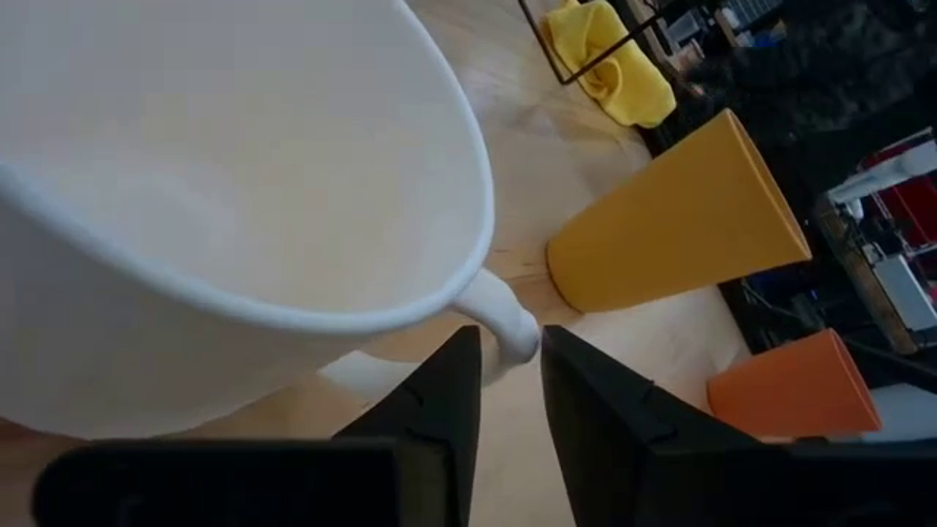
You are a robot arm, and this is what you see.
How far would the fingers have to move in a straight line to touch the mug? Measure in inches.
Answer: Estimated at 3.6 in.
